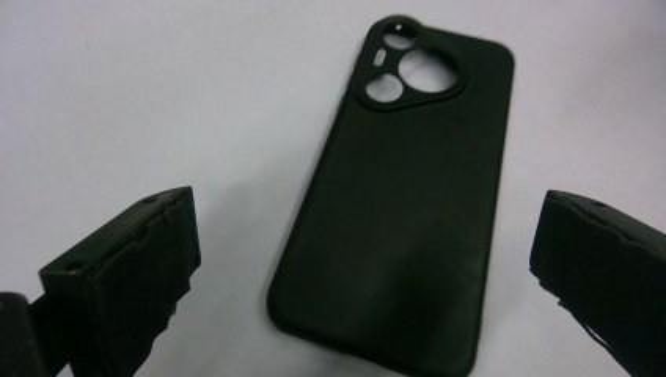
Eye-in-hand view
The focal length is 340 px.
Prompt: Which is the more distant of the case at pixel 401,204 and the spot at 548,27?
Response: The spot at 548,27.

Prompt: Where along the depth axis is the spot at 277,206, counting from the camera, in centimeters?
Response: 14.8 centimeters.

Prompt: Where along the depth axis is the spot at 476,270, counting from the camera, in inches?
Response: 5.0 inches.

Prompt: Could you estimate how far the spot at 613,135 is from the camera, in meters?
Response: 0.163 meters.

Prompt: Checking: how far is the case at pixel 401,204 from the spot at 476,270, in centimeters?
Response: 3.7 centimeters.

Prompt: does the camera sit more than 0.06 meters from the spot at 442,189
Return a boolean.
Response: True

